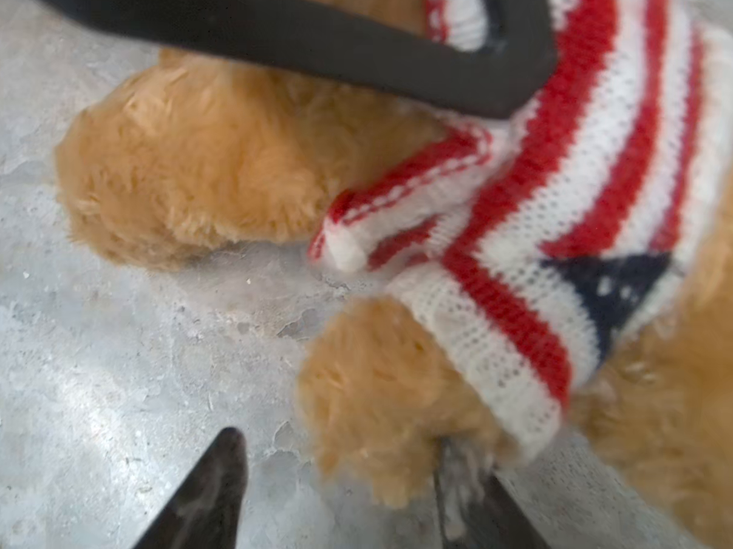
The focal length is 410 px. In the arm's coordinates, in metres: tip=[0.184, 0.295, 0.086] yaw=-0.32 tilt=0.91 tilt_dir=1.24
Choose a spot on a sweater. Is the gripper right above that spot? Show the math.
Sweater: pixel (591, 178)
Where the gripper would land: (324, 440)
Gap right in the picture ≈ 0.050 m
Gap up in the picture ≈ 0.044 m
Picture right, in the arm's axes = (cos(yaw), sin(yaw)) = (cos(-0.32), sin(-0.32)) = (0.949, -0.315)
Picture up, in the arm's axes = (-sin(yaw), cos(yaw)) = (0.315, 0.949)
Move = gap right × picture right + gap up × picture up = 0.050 × (0.949, -0.315) + 0.044 × (0.315, 0.949) = (0.061, 0.026) m
Goal = tip + move = (0.184, 0.295) + (0.061, 0.026) = (0.245, 0.321) m
Length of the move = √(0.061² + 0.026²) = 0.066 m
Lined up (within 0.02 m)? 0.066 ≥ 0.02, so no
